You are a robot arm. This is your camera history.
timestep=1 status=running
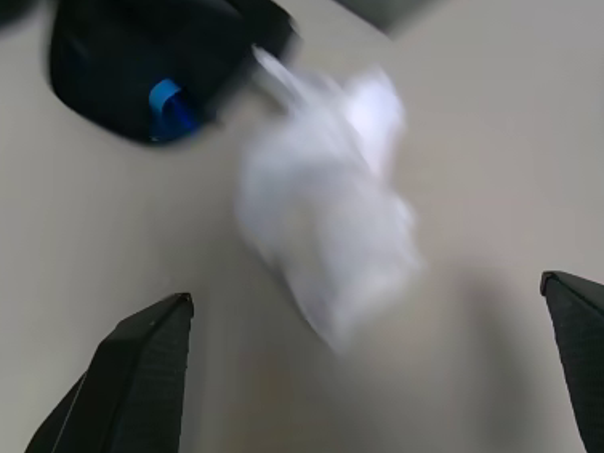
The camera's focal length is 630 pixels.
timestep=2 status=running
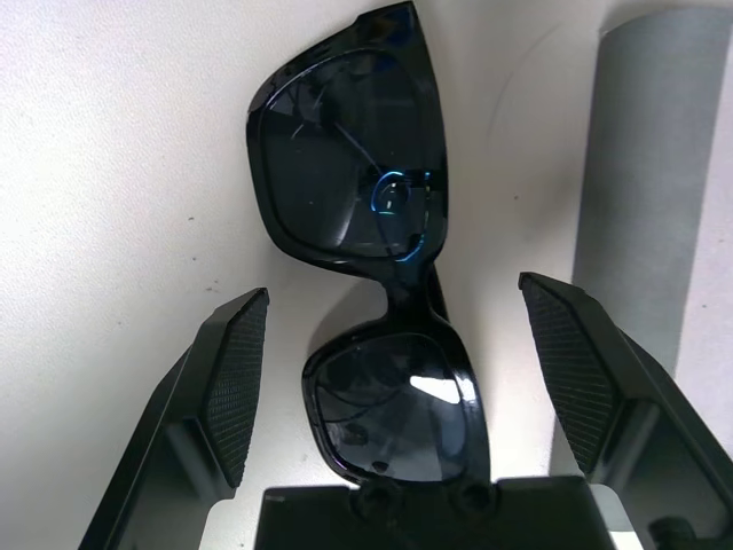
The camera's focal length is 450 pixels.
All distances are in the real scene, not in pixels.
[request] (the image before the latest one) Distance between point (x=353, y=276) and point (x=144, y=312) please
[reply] 5.0 centimeters
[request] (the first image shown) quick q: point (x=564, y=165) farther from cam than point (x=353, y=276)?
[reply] yep
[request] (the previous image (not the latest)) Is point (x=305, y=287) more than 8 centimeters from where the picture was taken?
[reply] yep
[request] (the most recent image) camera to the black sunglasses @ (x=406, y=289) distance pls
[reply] 12.7 centimeters
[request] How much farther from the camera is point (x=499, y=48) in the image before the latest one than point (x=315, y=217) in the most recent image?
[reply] 8.2 centimeters
